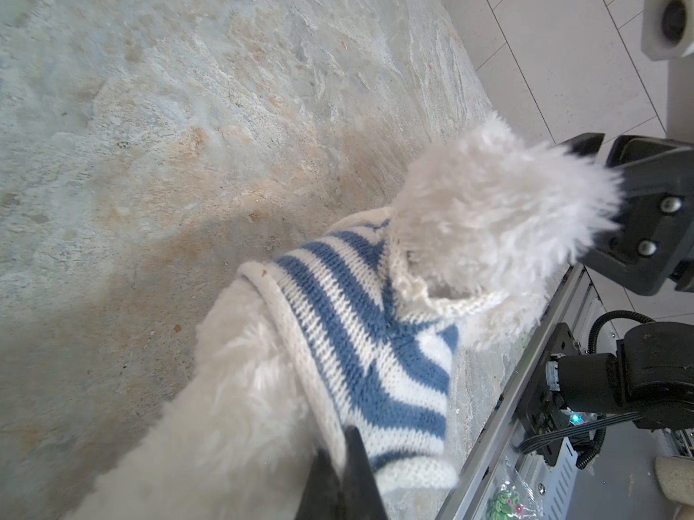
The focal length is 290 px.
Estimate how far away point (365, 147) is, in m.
0.300
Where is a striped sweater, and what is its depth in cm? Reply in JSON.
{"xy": [373, 360], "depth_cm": 9.4}
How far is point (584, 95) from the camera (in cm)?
49.4
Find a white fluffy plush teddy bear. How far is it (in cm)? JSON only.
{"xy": [335, 329], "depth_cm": 9.1}
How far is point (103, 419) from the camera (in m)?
0.139
